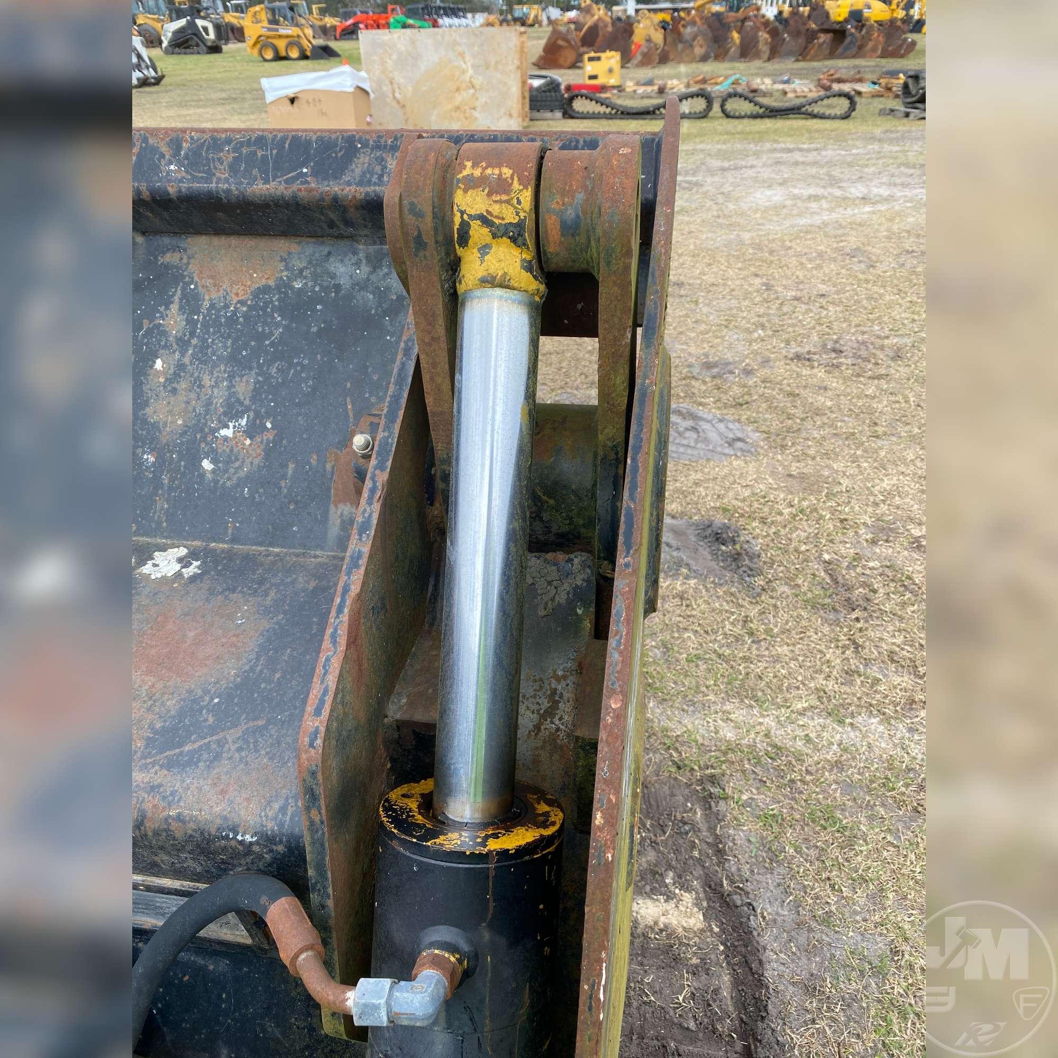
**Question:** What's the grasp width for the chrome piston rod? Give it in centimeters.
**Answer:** 5.2 centimetres.

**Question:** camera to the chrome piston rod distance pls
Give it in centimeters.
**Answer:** 94.6 centimetres.

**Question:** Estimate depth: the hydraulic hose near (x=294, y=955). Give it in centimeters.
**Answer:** 89.2 centimetres.

